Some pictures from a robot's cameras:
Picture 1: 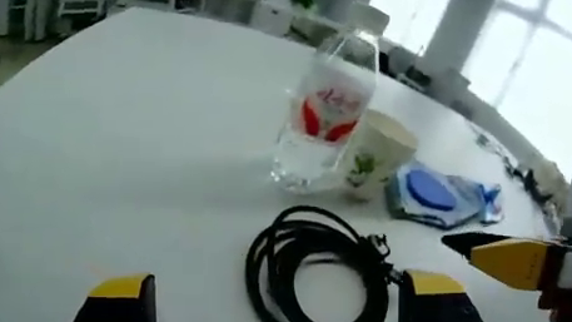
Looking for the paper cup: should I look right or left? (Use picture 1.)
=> right
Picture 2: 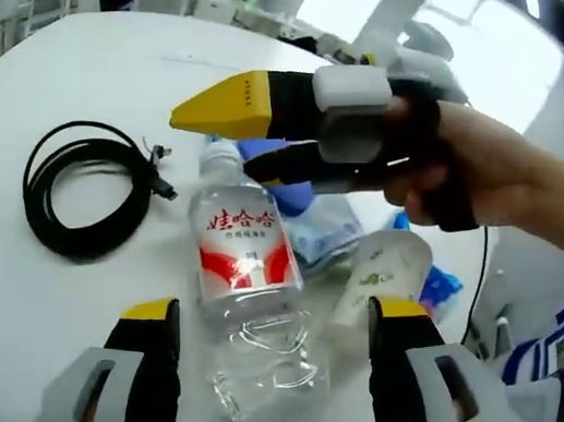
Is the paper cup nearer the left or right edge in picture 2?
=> right
